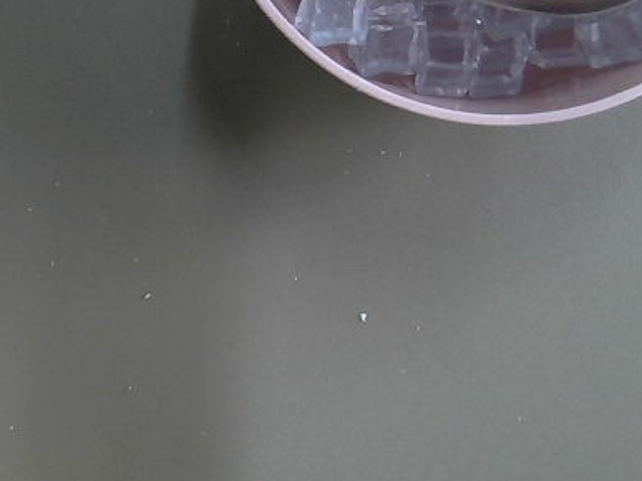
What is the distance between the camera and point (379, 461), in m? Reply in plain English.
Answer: The distance between the lens and point (379, 461) is 0.356 m.
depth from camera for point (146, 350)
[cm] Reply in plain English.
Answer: The distance from the camera to point (146, 350) is 35.0 cm.
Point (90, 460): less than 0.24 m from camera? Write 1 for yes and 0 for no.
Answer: 0
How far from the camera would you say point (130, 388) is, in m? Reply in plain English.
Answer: The range from the camera to point (130, 388) is 0.351 m.
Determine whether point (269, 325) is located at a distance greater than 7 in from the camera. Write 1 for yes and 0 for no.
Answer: 1
